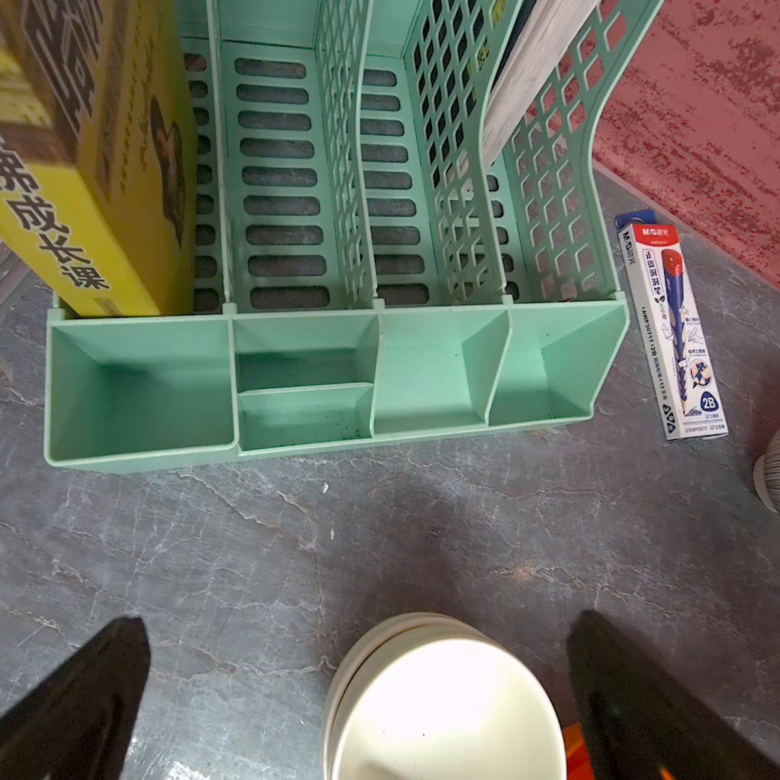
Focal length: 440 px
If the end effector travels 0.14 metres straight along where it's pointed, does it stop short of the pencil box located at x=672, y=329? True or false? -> True
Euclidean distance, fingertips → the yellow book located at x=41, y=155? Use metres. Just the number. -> 0.140
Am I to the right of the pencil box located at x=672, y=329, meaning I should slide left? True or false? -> False
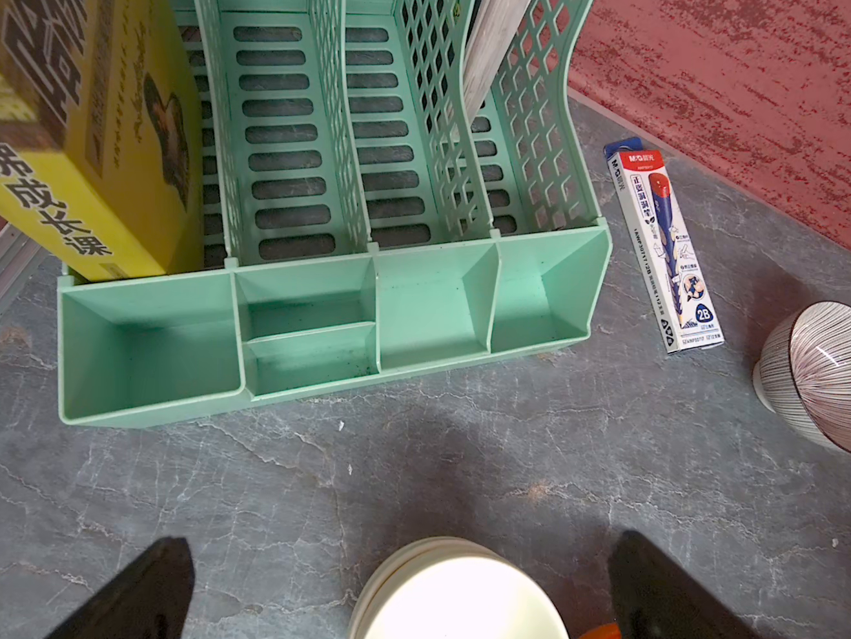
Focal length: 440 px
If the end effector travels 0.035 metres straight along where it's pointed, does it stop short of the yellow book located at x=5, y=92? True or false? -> True
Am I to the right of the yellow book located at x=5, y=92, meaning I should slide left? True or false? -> True
